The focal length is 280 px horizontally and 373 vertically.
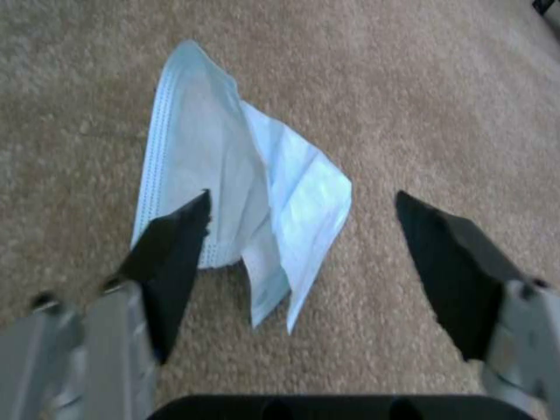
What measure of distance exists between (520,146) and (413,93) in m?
0.198

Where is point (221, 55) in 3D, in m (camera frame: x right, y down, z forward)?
(-0.044, -0.085, 0.208)

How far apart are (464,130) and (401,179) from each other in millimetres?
141

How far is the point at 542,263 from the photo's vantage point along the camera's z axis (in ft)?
0.901

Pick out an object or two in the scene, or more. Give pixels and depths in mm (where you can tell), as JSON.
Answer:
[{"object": "crumpled pale-blue face mask", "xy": [233, 187]}, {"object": "beige carpet", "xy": [437, 87], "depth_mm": 327}]

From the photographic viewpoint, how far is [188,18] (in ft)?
0.699

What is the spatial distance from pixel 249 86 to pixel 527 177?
35.4cm

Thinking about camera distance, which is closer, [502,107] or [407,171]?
[407,171]

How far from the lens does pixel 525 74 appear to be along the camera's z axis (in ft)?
1.668

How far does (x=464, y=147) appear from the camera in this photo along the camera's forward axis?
0.993ft

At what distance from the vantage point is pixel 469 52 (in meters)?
0.421

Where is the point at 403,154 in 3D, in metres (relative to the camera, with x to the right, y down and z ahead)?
(0.109, -0.037, 0.250)

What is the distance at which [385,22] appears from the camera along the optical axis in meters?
0.333

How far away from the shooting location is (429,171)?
25.5 centimetres

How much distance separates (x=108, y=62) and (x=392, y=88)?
0.246 metres

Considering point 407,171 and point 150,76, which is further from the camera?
point 407,171

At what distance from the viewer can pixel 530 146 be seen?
389 millimetres

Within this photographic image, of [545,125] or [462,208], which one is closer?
[462,208]
